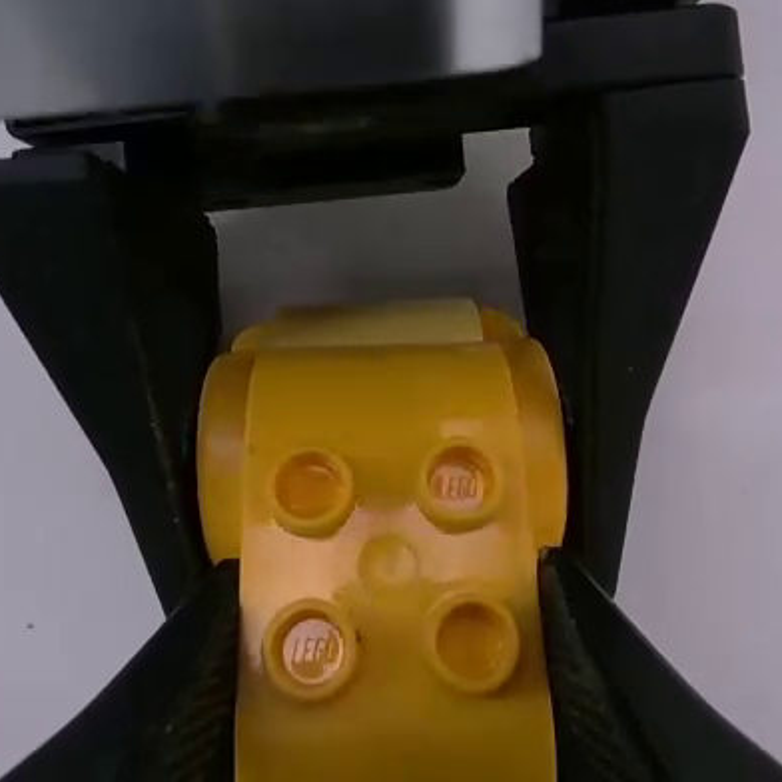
Query: Calculate the end-effector-frame translation, excluding approach, that aligns the gripper with the yellow block seen at (384, 481). No need to be exact. Spell it out.
Result: left: one millimetre / up: eighteen millimetres
Query: Tell me how far into the scene the yellow block seen at (384, 481) sits, measured from the camera. No need to be exact. Spell it out.
Result: eighty-seven millimetres
